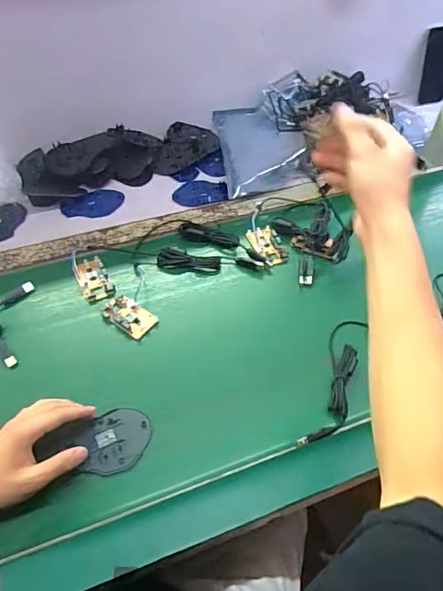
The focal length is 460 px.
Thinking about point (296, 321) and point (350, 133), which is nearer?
point (350, 133)

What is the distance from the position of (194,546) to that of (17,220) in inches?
24.97

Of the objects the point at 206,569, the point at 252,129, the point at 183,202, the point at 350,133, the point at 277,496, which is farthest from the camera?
the point at 252,129

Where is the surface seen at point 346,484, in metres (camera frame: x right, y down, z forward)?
(0.146, 0.221, 0.534)

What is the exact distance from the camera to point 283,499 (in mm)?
501

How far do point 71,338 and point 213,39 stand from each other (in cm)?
62.6

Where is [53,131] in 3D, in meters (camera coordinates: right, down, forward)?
(-0.336, -0.328, 0.914)

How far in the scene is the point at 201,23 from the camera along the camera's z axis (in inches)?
33.33

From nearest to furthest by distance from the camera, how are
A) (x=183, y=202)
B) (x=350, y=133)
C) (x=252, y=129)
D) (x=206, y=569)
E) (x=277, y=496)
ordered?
1. (x=350, y=133)
2. (x=277, y=496)
3. (x=206, y=569)
4. (x=183, y=202)
5. (x=252, y=129)

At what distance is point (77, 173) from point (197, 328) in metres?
0.430

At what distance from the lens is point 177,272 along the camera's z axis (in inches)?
28.96

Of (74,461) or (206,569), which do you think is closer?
(74,461)

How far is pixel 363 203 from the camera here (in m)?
0.430

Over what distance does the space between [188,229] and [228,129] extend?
0.322 metres

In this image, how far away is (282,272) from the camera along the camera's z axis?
73.1 cm

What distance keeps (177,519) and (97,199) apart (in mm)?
599

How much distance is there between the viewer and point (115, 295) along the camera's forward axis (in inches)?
27.48

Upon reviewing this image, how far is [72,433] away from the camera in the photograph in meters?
0.553

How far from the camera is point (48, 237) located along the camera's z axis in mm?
805

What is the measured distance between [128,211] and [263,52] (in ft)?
1.409

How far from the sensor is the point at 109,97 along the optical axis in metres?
0.898

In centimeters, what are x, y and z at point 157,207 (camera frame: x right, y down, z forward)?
(-12.1, -16.6, 86.2)

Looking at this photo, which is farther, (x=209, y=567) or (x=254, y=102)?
(x=254, y=102)
